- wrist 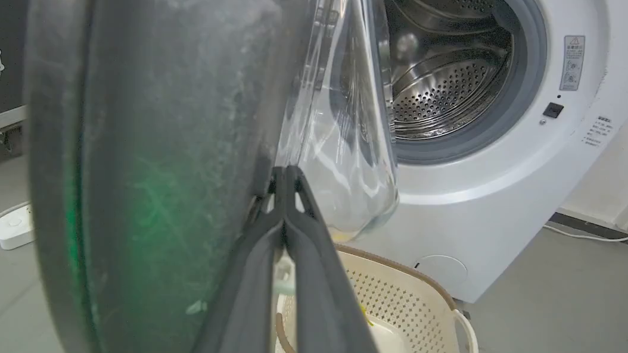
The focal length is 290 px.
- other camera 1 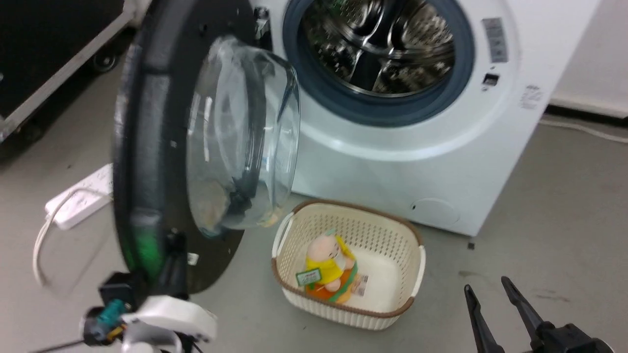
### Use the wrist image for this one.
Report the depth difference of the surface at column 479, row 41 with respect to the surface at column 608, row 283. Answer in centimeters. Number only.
-44.0

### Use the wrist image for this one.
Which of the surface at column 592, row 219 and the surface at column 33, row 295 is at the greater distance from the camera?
surface at column 592, row 219

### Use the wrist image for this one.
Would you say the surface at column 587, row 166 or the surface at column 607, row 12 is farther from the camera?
surface at column 587, row 166

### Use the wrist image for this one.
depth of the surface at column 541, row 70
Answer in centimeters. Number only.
44.5

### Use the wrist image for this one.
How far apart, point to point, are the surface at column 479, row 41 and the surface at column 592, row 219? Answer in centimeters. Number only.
103.2

